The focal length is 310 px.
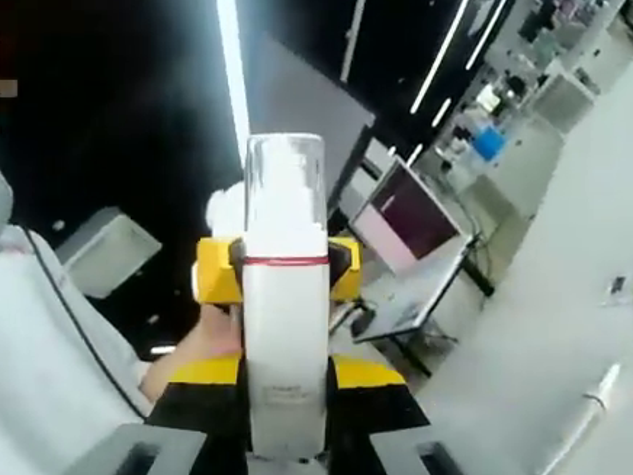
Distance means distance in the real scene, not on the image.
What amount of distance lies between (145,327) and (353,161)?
187.92 inches

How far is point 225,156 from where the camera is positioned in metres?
3.002

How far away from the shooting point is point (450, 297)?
1.812 metres

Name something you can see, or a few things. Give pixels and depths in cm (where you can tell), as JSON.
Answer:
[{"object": "small white tube", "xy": [577, 423]}, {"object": "white pump bottle", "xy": [283, 307], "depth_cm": 9.8}]

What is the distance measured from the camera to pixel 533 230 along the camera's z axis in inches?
25.56

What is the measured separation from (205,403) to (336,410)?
36 mm

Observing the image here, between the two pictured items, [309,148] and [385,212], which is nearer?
[309,148]

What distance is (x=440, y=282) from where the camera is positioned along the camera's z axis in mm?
578

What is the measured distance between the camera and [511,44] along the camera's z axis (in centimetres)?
359.0

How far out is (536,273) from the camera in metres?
0.487

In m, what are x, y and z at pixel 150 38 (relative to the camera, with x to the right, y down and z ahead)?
(-1.087, -1.330, 1.518)

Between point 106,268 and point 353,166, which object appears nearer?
point 353,166

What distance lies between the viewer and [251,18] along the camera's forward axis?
77.95 inches

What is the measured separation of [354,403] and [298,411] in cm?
3.0

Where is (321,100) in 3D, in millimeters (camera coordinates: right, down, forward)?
(15, -290, 611)

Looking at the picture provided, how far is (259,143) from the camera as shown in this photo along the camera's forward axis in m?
0.102

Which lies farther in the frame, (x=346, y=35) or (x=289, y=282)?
(x=346, y=35)

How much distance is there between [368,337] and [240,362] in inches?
26.43
